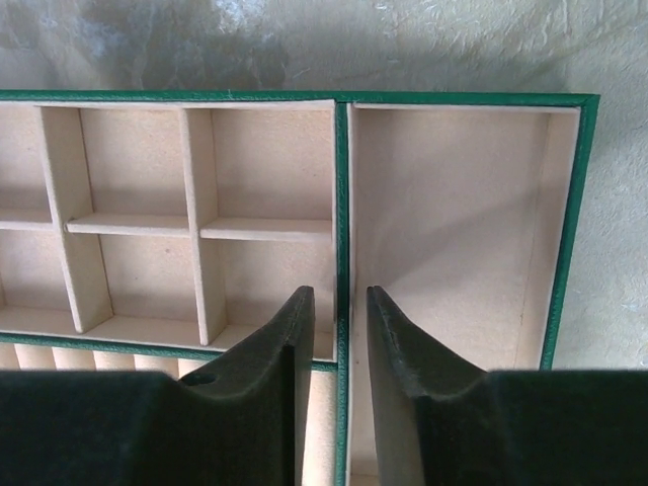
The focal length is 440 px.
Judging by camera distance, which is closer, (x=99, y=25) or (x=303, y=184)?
(x=303, y=184)

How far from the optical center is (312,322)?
0.129 metres

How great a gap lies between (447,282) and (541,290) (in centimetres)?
3.0

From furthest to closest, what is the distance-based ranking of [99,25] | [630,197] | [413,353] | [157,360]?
1. [99,25]
2. [157,360]
3. [630,197]
4. [413,353]

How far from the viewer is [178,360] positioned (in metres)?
0.158

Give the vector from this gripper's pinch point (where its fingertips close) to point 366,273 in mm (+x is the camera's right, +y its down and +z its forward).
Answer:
(9, -7, 6)

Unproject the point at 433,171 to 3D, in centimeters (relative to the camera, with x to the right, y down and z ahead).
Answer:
(3.6, -2.3, 14.1)

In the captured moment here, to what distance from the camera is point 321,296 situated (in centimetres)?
15.2

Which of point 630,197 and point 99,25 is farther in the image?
point 99,25

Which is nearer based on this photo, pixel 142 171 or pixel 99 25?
pixel 142 171

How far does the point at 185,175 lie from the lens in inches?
5.43

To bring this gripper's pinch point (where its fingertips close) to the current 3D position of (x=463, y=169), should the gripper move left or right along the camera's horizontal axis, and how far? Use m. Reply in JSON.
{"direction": "right", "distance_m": 0.039}

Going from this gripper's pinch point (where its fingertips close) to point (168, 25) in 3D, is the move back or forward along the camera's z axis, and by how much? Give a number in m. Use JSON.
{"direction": "forward", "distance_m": 0.026}

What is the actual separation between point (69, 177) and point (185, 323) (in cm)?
6.4

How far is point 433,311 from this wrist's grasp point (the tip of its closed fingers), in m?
0.034

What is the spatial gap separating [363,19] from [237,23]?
4.9 centimetres

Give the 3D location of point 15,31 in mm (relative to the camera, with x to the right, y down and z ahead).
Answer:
(-142, -97, 209)

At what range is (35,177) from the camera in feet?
0.531

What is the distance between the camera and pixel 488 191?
0.139 m

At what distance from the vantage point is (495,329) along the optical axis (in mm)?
151

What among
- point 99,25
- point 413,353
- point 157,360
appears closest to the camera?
point 413,353

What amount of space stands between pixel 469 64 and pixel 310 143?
0.056m

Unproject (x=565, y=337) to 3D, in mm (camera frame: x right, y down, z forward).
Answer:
(99, 39, 174)

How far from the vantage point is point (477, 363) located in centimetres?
15.6

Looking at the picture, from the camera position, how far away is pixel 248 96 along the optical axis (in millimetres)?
124

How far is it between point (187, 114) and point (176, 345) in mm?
77

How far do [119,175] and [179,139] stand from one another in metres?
0.027
